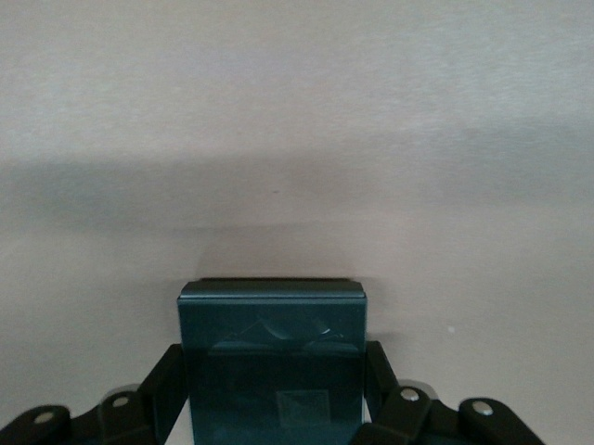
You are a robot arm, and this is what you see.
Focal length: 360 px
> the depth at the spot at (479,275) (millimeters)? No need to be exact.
Close to 149 mm.
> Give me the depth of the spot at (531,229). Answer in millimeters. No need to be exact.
I'd say 144 mm.
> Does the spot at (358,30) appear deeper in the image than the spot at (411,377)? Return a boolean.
false
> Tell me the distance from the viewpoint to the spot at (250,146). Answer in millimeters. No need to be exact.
The spot at (250,146) sits about 139 mm away.
